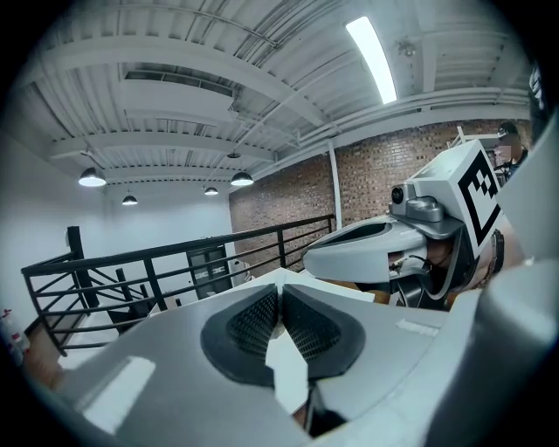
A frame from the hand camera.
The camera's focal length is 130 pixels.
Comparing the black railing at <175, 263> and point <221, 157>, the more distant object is the black railing at <175, 263>.
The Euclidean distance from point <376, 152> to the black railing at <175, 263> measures 812 centimetres.
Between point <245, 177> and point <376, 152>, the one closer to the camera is point <376, 152>.
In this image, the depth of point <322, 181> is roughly 304 centimetres.
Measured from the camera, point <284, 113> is 217 centimetres away.
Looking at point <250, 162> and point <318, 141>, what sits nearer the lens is point <318, 141>.
